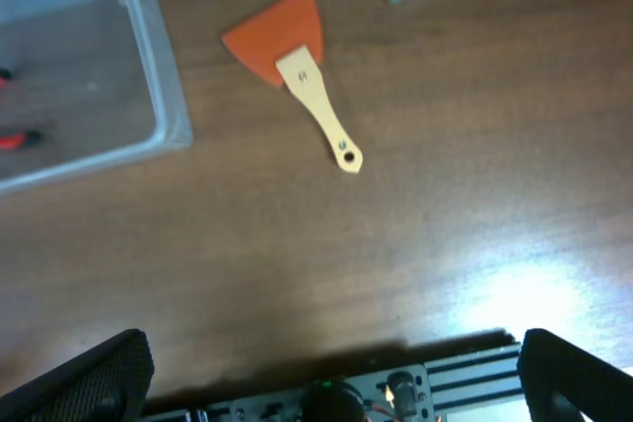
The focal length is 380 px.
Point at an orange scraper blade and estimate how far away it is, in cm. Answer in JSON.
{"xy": [284, 28], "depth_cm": 37.0}
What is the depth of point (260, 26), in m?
0.371
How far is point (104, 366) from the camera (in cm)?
7.7
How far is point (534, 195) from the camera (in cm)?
39.2
